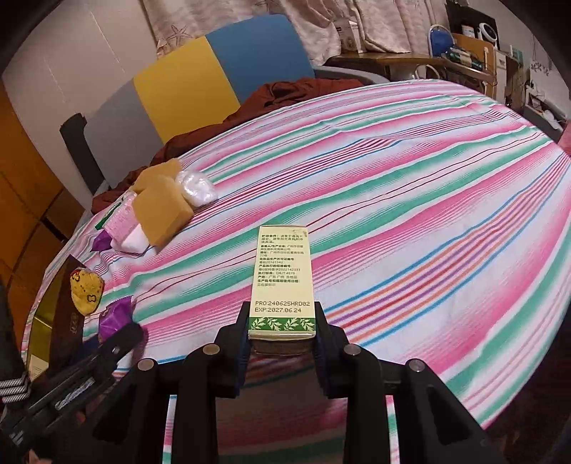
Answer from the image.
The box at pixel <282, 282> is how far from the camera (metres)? about 0.107 m
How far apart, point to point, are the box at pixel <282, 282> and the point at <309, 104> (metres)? about 0.419 m
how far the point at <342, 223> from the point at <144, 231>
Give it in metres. about 0.205 m
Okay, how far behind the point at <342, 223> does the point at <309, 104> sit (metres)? about 0.205 m
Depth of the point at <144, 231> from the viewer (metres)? about 0.209 m
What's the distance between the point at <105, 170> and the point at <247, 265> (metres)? about 1.105 m
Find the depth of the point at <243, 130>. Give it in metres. about 0.381 m
